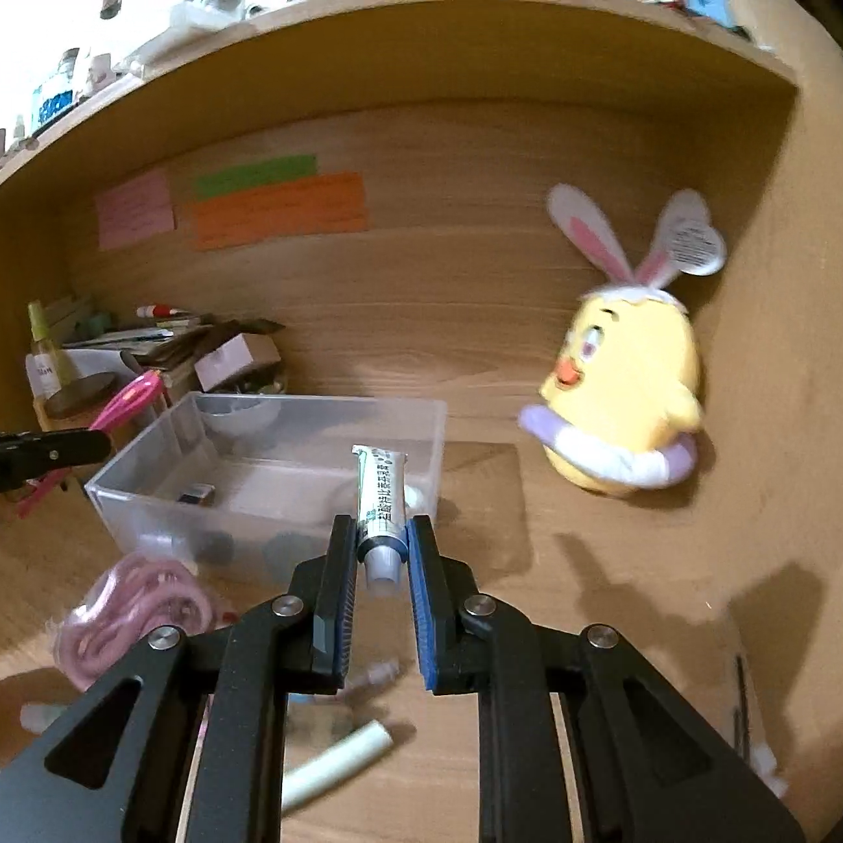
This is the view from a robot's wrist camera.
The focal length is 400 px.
**How do the white glue tube @ x=382, y=548 and the pink pen @ x=141, y=393 compare, which is closer to the camera?**
white glue tube

**How much is the width of the white glue tube @ x=382, y=548, in millimeters?**
15

**How far apart are the white glue tube @ x=382, y=548 and the yellow bunny-eared plush @ x=624, y=379 in real space, point to point, in millimeters?**
233

